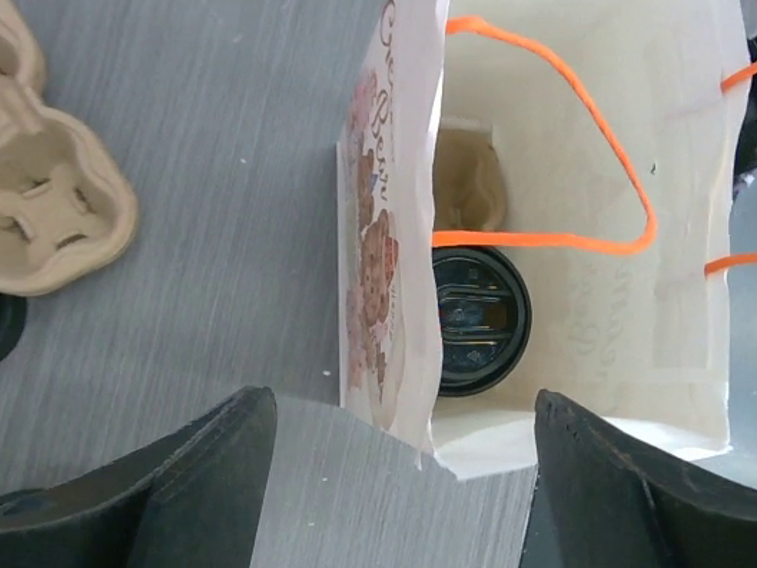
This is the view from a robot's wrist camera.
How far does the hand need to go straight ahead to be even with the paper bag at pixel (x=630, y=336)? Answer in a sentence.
The fingertips would come level with the paper bag at pixel (x=630, y=336) after a forward move of 8.5 centimeters.
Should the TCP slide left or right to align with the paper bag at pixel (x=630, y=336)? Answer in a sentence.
To center on the paper bag at pixel (x=630, y=336), the arm must translate right.
